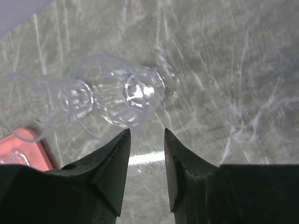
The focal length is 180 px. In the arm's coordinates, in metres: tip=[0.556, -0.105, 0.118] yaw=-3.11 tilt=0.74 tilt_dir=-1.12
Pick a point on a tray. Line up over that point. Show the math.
Tray: at (23, 149)
Going straight down, the gripper lands at: (177, 110)
Gap right in the image ≈ -0.315 m
Gap up in the image ≈ -0.102 m
Image right, in the arm's axes = (cos(yaw), sin(yaw)) = (cos(-3.11), sin(-3.11)) = (-1.000, -0.032)
Image up, in the arm's axes = (-sin(yaw), cos(yaw)) = (0.032, -1.000)
Move = gap right × image right + gap up × image up = -0.315 × (-1.000, -0.032) + (-0.102) × (0.032, -1.000) = (0.312, 0.112) m
Target = tip + move = (0.556, -0.105) + (0.312, 0.112) = (0.868, 0.007) m
Length of the move = √(0.312² + 0.112²) = 0.331 m
Already lined up (within 0.02 m)? 0.331 ≥ 0.02, so no
